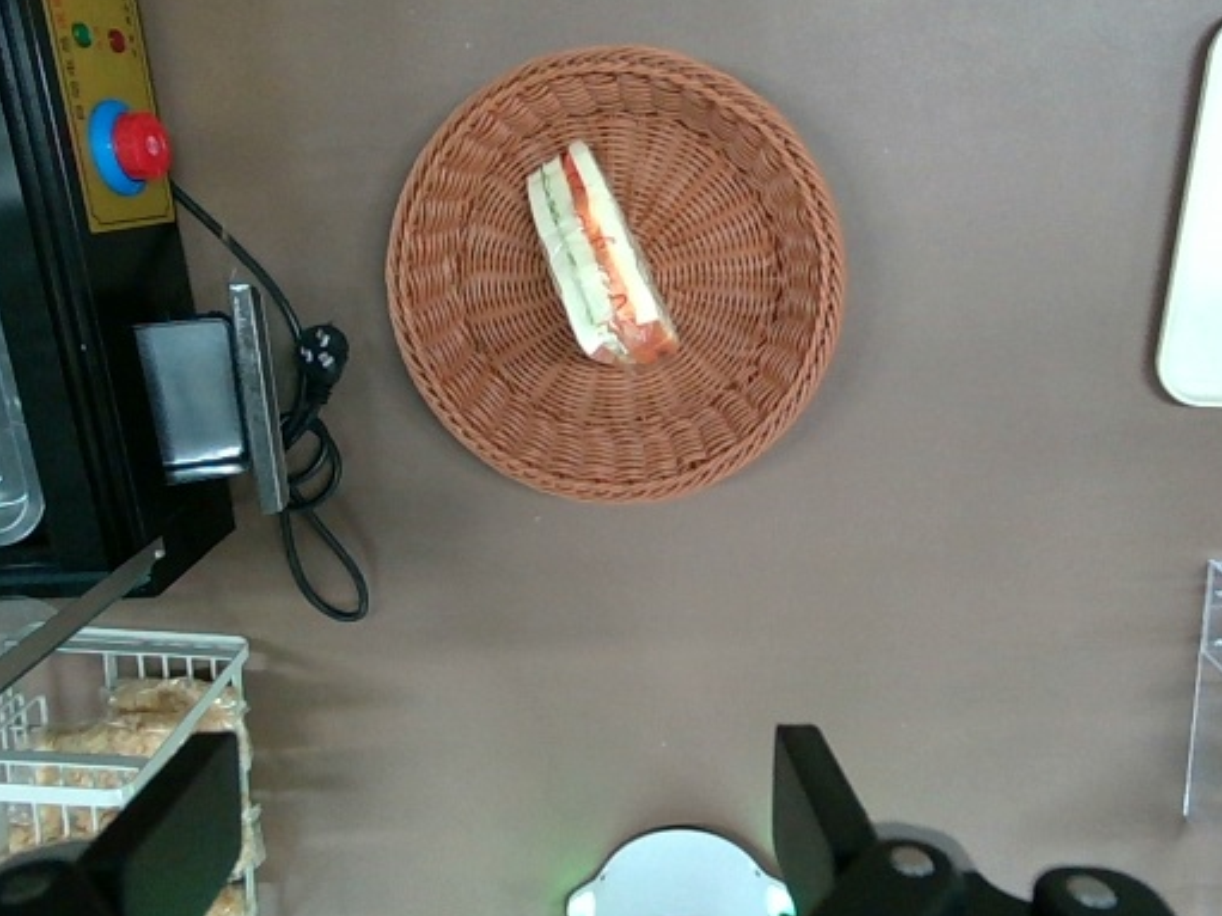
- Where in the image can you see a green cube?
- green cube not visible
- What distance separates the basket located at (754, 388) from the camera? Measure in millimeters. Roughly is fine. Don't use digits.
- six hundred thirty millimetres
